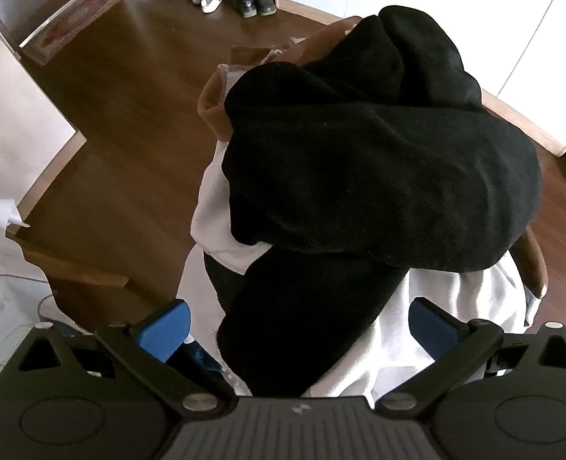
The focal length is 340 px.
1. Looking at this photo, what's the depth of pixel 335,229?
22.6 centimetres
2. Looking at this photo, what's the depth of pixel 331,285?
23.5 centimetres
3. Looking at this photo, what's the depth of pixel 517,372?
5.9 centimetres
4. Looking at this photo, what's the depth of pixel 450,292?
23.5 centimetres
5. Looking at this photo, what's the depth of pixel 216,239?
27.6 centimetres
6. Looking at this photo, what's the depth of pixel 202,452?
4.8 centimetres
